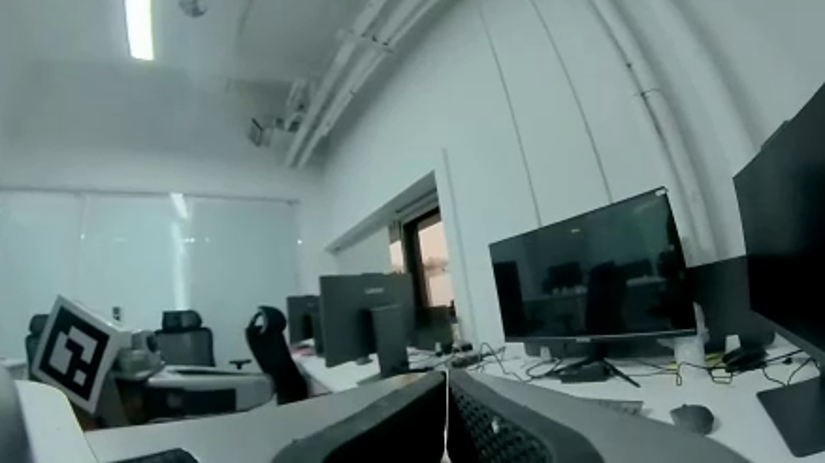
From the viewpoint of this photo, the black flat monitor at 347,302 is 40.7 in away.
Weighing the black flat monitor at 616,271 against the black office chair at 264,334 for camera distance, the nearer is the black flat monitor.
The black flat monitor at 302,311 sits 74.4 in from the camera.
